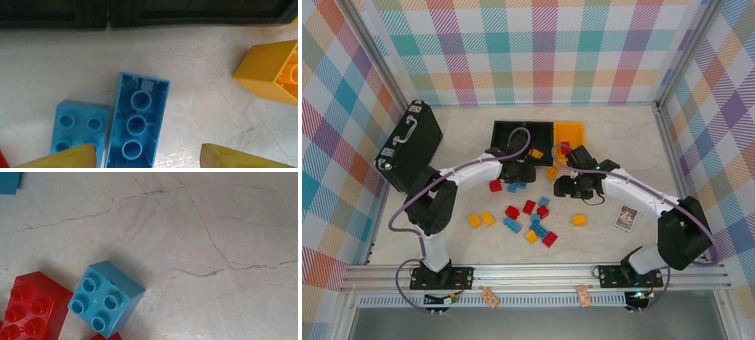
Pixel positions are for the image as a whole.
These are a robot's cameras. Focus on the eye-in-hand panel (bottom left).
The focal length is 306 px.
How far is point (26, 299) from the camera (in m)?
0.190
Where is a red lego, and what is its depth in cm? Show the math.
Location: (34, 314)
Endpoints: (8, 306), (62, 325)
Size in pixels = sqrt((62 - 8)^2 + (325 - 306)^2) = 57 px
Actual size ≈ 3.5 cm
Depth = focal length * actual size / size in pixels = 306 * 3.5 / 57 = 18.8 cm
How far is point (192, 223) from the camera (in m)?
0.168
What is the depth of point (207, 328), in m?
0.178
